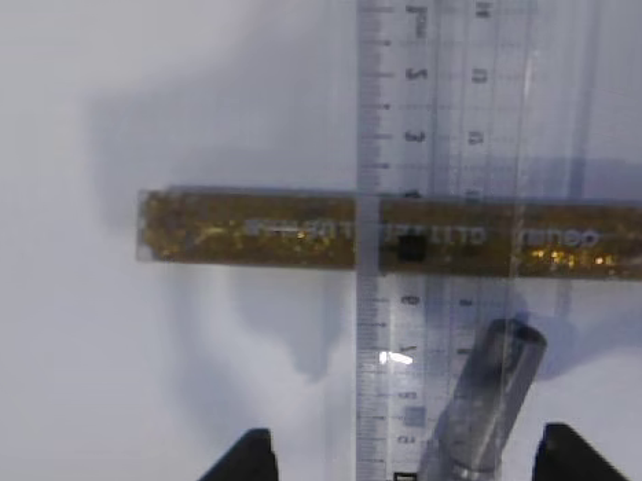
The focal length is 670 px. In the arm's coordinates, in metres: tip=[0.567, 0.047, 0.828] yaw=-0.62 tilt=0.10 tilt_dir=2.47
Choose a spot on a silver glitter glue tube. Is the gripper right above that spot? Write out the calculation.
Silver glitter glue tube: at (474, 426)
Where the gripper would land: (409, 393)
Error right in the image ≈ 0.014 m
Error up in the image ≈ -0.007 m
Image right, in the arm's axes = (cos(yaw), sin(yaw)) = (cos(-0.62), sin(-0.62)) = (0.814, -0.581)
Image up, in the arm's axes = (-sin(yaw), cos(yaw)) = (0.581, 0.814)
Move = error right × image right + error up × image up = 0.014 × (0.814, -0.581) + (-0.007) × (0.581, 0.814) = (0.007, -0.014) m
Goal = tip + move = (0.567, 0.047) + (0.007, -0.014) = (0.574, 0.033) m
Length of the move = √(0.007² + (-0.014)²) = 0.016 m
Lined up (within 0.02 m)? 0.016 < 0.02, so yes
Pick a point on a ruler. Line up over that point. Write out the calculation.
Ruler: at (443, 62)
Where the gripper would land: (409, 393)
Error right in the image ≈ 0.005 m
Error up in the image ≈ 0.063 m
Image right, in the arm's axes = (cos(yaw), sin(yaw)) = (cos(-0.62), sin(-0.62)) = (0.814, -0.581)
Image up, in the arm's axes = (-sin(yaw), cos(yaw)) = (0.581, 0.814)
Move = error right × image right + error up × image up = 0.005 × (0.814, -0.581) + 0.063 × (0.581, 0.814) = (0.041, 0.048) m
Goal = tip + move = (0.567, 0.047) + (0.041, 0.048) = (0.608, 0.095) m
Length of the move = √(0.041² + 0.048²) = 0.063 m
Lined up before moving (within 0.02 m)? 0.063 ≥ 0.02, so no
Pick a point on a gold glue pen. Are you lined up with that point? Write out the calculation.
Gold glue pen: at (490, 239)
Where the gripper would land: (409, 393)
Error right in the image ≈ 0.015 m
Error up in the image ≈ 0.032 m
Image right, in the arm's axes = (cos(yaw), sin(yaw)) = (cos(-0.62), sin(-0.62)) = (0.814, -0.581)
Image up, in the arm's axes = (-sin(yaw), cos(yaw)) = (0.581, 0.814)
Move = error right × image right + error up × image up = 0.015 × (0.814, -0.581) + 0.032 × (0.581, 0.814) = (0.031, 0.017) m
Goal = tip + move = (0.567, 0.047) + (0.031, 0.017) = (0.598, 0.064) m
Length of the move = √(0.031² + 0.017²) = 0.035 m
Lined up (within 0.02 m)? 0.035 ≥ 0.02, so no
